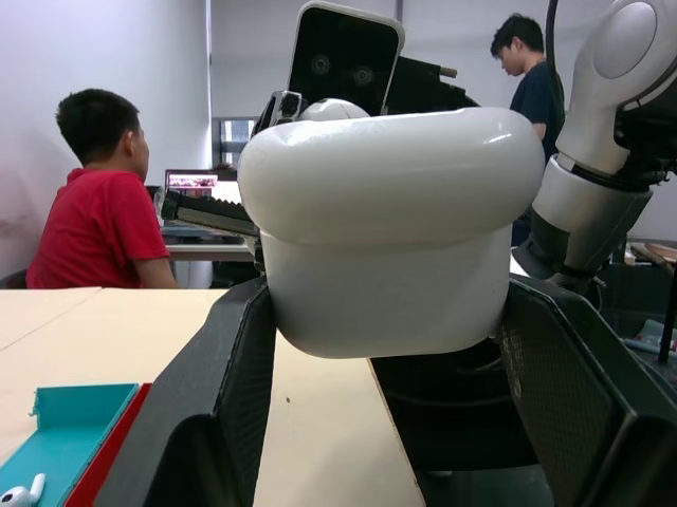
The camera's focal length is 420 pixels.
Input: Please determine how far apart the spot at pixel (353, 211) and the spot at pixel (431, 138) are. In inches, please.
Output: 0.7 inches
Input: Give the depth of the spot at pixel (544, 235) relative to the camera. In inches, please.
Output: 12.5 inches
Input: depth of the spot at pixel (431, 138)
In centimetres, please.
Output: 7.1 centimetres
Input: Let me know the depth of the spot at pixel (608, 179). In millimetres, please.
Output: 271 millimetres
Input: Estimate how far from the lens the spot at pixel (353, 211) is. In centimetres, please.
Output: 7.3 centimetres
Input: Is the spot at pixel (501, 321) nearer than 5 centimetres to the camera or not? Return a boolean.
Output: false
